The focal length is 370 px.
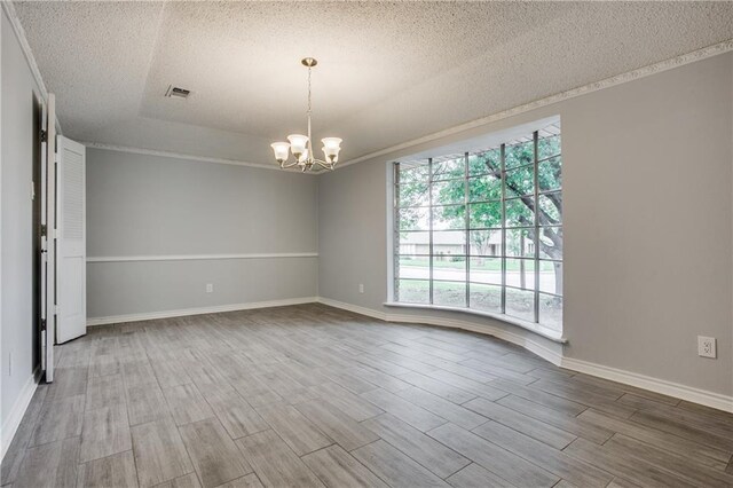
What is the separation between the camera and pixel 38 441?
202 centimetres

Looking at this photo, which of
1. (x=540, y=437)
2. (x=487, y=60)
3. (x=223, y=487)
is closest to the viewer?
(x=223, y=487)

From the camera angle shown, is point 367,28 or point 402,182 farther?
point 402,182

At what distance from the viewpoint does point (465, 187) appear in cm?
459

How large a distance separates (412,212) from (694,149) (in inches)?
122

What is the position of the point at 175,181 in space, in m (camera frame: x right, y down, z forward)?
(-2.77, -0.91, 5.42)

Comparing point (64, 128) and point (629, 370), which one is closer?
point (629, 370)

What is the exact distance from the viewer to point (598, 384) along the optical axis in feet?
9.29

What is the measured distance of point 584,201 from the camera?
3123mm

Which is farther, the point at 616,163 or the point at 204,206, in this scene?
the point at 204,206

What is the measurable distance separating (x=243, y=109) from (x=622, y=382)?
4.13 meters

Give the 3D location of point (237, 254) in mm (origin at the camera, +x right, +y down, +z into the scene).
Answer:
(-2047, 173, 5914)

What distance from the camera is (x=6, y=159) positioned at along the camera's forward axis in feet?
6.95

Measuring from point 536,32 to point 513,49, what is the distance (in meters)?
0.22

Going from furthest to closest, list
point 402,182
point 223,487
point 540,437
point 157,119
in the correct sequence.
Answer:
point 402,182, point 157,119, point 540,437, point 223,487

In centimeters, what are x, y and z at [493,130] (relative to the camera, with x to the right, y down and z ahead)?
(131, -118, 386)

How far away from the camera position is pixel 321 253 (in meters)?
6.60

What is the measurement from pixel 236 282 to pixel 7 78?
409 cm

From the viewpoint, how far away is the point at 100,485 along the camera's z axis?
65.6 inches

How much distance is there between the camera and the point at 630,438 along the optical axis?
2.05 m

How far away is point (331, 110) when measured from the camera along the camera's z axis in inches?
149

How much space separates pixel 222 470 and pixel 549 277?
320 cm

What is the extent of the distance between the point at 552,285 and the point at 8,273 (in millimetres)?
4149
